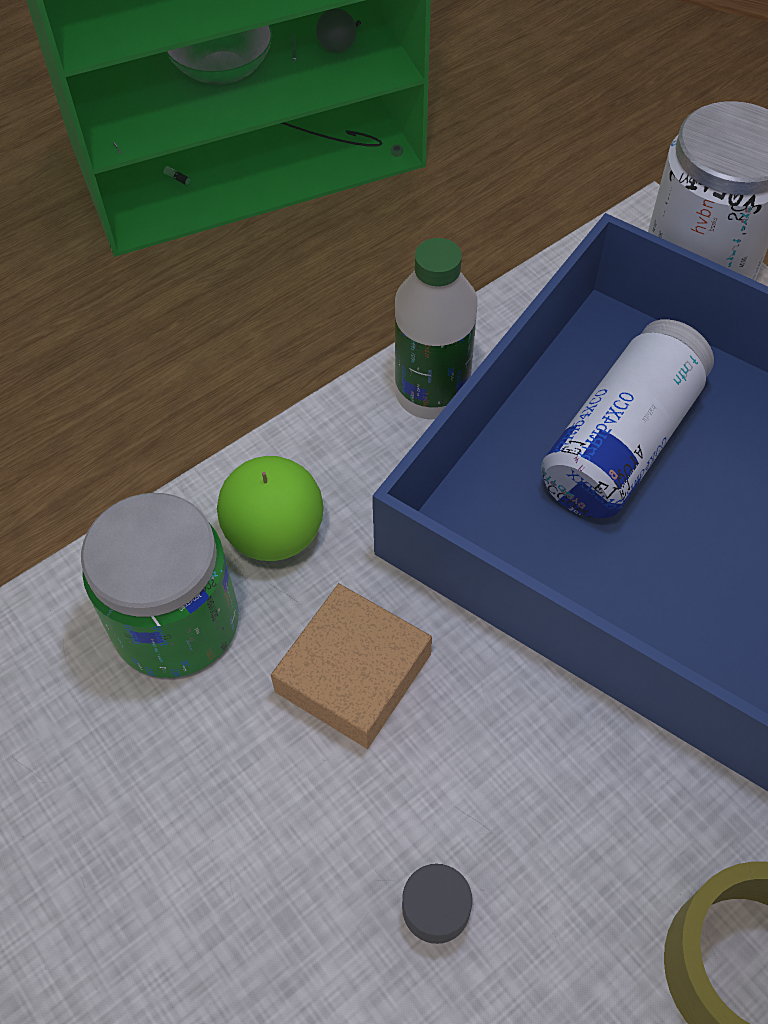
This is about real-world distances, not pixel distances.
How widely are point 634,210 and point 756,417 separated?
0.740 feet

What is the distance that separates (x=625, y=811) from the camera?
665 millimetres

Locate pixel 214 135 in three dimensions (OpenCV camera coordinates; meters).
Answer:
(-0.265, -0.588, 1.737)

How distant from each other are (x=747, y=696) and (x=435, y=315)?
314mm

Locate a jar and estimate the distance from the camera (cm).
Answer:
(160, 584), 63.5 cm

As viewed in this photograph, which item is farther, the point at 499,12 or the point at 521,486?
the point at 499,12

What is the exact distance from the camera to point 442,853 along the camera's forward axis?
0.653 m

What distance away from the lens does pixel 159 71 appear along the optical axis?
181.9 centimetres

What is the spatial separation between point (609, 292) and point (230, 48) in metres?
1.216

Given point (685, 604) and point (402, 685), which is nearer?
point (402, 685)

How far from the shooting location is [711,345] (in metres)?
0.848

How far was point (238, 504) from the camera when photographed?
2.333 ft

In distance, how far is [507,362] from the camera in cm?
77.7

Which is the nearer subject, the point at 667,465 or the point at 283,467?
the point at 283,467

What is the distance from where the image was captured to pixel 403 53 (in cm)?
183.7

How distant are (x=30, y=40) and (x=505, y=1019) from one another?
6.863ft

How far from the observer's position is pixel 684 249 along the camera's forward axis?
802mm

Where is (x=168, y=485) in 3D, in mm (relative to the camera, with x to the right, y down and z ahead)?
(-153, -19, 790)
